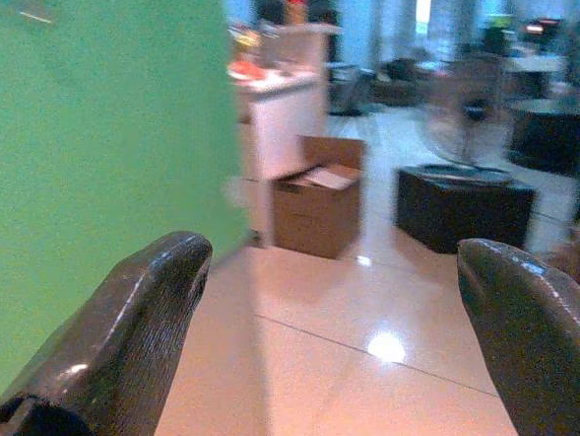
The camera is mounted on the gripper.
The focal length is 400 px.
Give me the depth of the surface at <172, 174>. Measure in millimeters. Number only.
451
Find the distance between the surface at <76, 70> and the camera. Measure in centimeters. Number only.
34.0
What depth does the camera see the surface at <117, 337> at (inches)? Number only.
2.5
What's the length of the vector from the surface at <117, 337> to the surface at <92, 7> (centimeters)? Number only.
36.6
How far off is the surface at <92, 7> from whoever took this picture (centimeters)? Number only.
34.0
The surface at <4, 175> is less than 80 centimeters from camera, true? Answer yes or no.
yes
